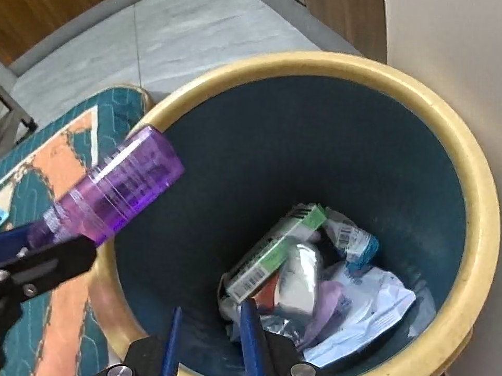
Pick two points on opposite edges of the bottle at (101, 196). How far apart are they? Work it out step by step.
Physical span ≈ 3.0 cm
Endpoints: (83, 176), (126, 224)
Span in pixels = √((126 − 83)² + (224 − 176)²) = 64 px
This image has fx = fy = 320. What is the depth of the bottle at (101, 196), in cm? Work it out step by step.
Distance from the camera = focal length × physical span / span in pixels = 320 × 3.0 / 64 = 15.0 cm
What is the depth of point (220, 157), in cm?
28.9
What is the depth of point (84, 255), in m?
0.13
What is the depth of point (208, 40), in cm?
79.1
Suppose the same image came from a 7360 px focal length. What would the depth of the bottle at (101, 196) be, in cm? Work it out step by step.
Distance from the camera = focal length × physical span / span in pixels = 7360 × 3.0 / 64 = 345.0 cm
